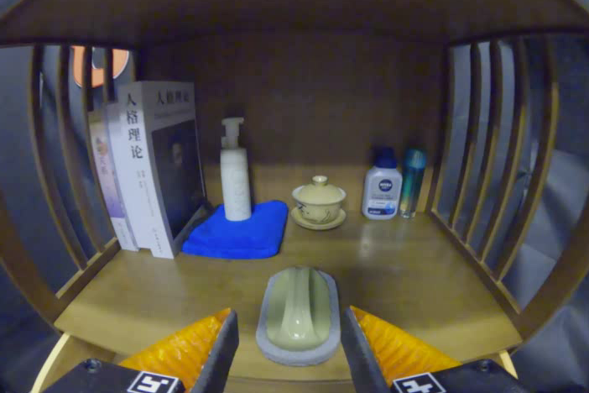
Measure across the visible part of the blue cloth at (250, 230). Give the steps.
True size ≈ 13.5 cm
Endpoints: (193, 230), (284, 230)
Apparent size = 284 - 193 = 91 px
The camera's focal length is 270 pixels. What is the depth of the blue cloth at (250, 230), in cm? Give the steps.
Depth = focal length * true size / apparent size = 270 * 13.5 / 91 = 40.1 cm
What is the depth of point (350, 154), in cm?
44.6
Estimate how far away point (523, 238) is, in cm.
21.6
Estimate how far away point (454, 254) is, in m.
0.348
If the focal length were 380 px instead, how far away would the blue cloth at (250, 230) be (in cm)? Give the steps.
Depth = focal length * true size / apparent size = 380 * 13.5 / 91 = 56.4 cm
